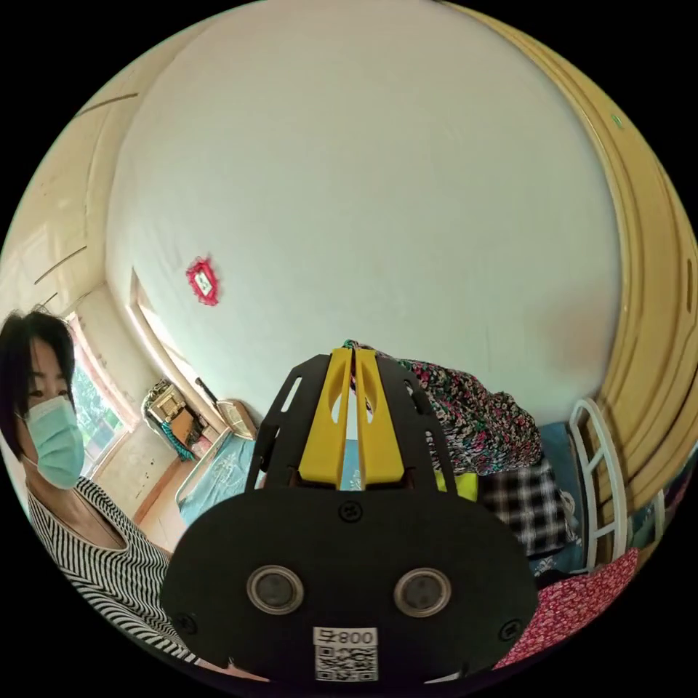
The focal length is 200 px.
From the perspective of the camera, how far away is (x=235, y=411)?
1.357 meters

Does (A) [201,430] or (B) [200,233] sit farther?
(A) [201,430]

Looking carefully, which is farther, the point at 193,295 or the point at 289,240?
the point at 193,295

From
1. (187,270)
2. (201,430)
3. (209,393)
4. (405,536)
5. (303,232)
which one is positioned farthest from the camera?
(201,430)

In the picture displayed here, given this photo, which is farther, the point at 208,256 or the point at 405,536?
the point at 208,256

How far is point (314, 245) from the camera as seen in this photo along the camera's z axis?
1.715ft

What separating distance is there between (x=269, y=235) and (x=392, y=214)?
0.383 meters

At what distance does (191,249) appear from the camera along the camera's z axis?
69.5cm

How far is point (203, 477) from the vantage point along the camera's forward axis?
49.87 inches

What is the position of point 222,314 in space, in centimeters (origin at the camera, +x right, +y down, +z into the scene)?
(-61.3, -19.5, 85.4)

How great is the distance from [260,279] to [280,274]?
0.097m

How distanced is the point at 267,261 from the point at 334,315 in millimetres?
296

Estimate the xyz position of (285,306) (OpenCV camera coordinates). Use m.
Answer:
(-0.233, -0.173, 0.689)

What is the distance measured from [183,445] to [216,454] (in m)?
1.442

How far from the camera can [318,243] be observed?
0.517m

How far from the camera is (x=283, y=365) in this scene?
87.9cm

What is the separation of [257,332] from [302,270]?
386 mm

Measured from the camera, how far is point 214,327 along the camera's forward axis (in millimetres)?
949

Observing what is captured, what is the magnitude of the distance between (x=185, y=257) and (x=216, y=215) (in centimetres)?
36.4

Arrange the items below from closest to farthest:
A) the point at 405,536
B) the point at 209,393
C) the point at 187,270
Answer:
the point at 405,536 → the point at 187,270 → the point at 209,393

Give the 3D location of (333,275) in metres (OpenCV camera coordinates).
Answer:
(-0.051, -0.229, 0.557)

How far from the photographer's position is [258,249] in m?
0.588

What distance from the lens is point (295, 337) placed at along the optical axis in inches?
29.76
